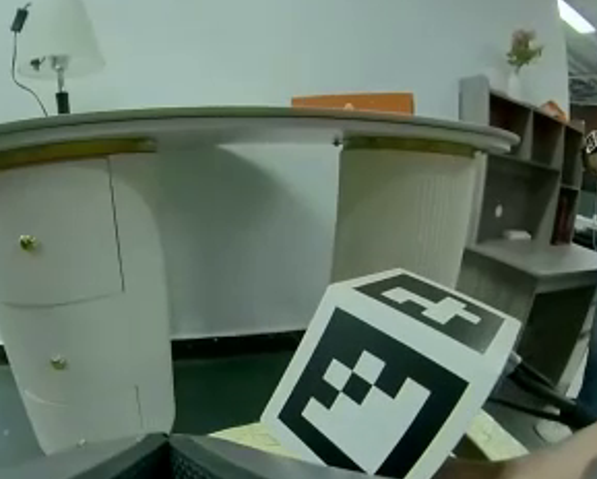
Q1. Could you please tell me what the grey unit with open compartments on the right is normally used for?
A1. Storing books and other items

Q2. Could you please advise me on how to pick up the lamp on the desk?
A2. Hold it gently by its stem or base rather than by the shade, and mind the cord.

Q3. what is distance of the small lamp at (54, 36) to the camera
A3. 50.6 cm

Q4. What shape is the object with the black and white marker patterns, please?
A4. It is shaped like a cube.

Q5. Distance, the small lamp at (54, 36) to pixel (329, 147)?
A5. 83.1 cm

